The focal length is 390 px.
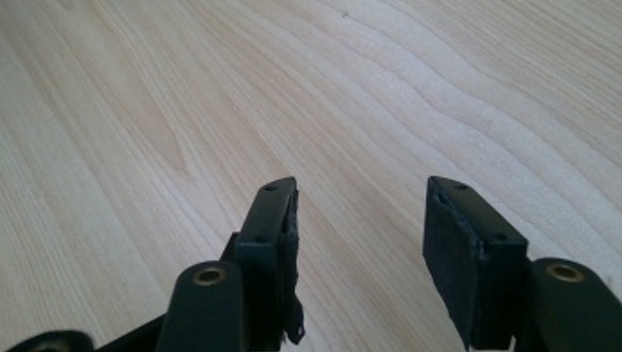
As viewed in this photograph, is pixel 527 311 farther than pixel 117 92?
No

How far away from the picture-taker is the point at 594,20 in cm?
17.2

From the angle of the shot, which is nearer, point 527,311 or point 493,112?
point 527,311

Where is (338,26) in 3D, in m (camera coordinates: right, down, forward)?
(0.014, -0.077, 0.200)

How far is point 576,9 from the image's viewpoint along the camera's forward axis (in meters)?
0.175

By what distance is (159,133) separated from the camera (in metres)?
0.202

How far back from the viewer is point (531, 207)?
0.153 m

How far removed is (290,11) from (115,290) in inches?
6.39

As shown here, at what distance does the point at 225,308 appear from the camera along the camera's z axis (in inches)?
2.39

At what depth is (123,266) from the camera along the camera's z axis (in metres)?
0.183

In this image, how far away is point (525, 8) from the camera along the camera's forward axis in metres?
0.181

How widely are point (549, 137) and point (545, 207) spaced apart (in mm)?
31

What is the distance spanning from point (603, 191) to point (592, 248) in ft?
0.079

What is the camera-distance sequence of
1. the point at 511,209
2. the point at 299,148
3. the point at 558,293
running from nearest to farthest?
the point at 558,293 < the point at 511,209 < the point at 299,148

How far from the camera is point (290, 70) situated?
0.197 meters

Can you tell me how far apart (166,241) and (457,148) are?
13.8 centimetres

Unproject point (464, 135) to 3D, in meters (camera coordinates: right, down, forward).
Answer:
(0.067, -0.018, 0.168)

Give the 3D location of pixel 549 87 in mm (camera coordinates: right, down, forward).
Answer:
(105, -39, 167)

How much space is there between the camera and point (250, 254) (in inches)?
2.83

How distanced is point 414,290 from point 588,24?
0.144m

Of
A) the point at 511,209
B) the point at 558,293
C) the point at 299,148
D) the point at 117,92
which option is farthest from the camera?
the point at 117,92

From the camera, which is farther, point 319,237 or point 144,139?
point 144,139

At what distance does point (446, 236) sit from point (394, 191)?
0.083m
